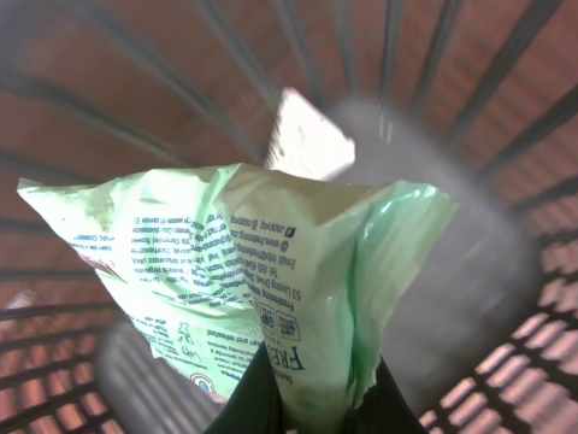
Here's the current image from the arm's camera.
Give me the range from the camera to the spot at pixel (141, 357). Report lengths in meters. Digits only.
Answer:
0.367
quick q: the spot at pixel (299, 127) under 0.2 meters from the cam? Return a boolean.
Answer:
false
